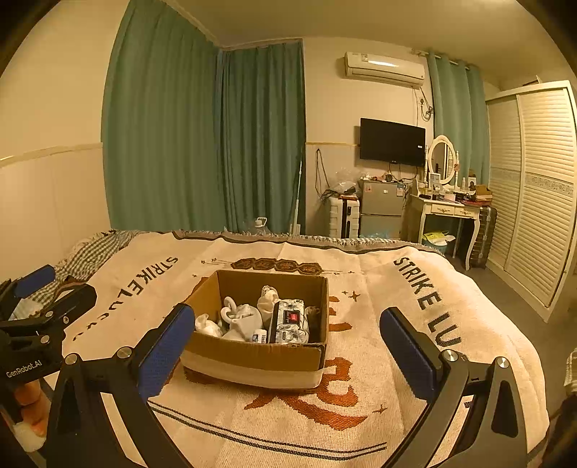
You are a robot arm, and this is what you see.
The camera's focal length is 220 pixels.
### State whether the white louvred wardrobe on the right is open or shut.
Shut

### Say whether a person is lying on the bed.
No, nobody is lying on the bed.

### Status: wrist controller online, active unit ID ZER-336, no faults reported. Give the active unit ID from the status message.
ZER-336

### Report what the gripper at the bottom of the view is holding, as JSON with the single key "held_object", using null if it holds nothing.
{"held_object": null}

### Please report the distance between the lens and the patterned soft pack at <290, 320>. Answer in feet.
1.0

